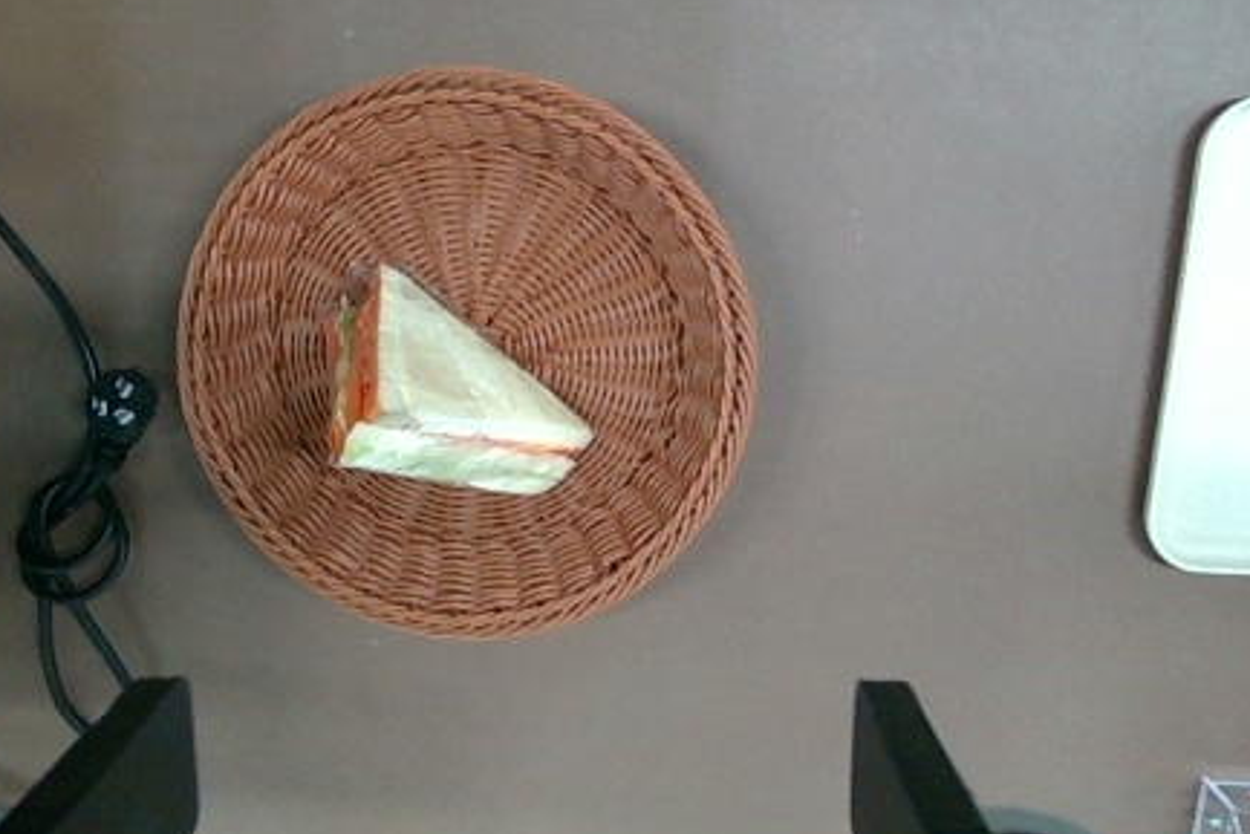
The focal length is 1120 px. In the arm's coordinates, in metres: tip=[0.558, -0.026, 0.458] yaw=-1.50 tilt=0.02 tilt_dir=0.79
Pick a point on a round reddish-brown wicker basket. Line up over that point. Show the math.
Round reddish-brown wicker basket: pixel (503, 186)
Where the gripper would land: (602, 315)
Gap right in the image ~ -0.050 m
Gap up in the image ~ 0.069 m
Image right, in the arm's axes = (cos(yaw), sin(yaw)) = (cos(-1.50), sin(-1.50)) = (0.071, -0.997)
Image up, in the arm's axes = (-sin(yaw), cos(yaw)) = (0.997, 0.071)
Move = gap right * image right + gap up * image up = -0.050 * (0.071, -0.997) + 0.069 * (0.997, 0.071) = (0.065, 0.055) m
Goal = tip + move = (0.558, -0.026) + (0.065, 0.055) = (0.623, 0.029) m
Length of the move = sqrt(0.065**2 + 0.055**2) = 0.085 m
Lined up already (within 0.02 m)? 0.085 >= 0.02, so no
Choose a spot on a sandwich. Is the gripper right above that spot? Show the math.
Sandwich: pixel (431, 408)
Where the gripper would land: (602, 315)
Gap right in the image ~ -0.075 m
Gap up in the image ~ -0.029 m
Image right, in the arm's axes = (cos(yaw), sin(yaw)) = (cos(-1.50), sin(-1.50)) = (0.071, -0.997)
Image up, in the arm's axes = (-sin(yaw), cos(yaw)) = (0.997, 0.071)
Move = gap right * image right + gap up * image up = -0.075 * (0.071, -0.997) + (-0.029) * (0.997, 0.071) = (-0.034, 0.073) m
Goal = tip + move = (0.558, -0.026) + (-0.034, 0.073) = (0.524, 0.047) m
Length of the move = sqrt((-0.034)**2 + 0.073**2) = 0.081 m
Lined up (within 0.02 m)? 0.081 >= 0.02, so no
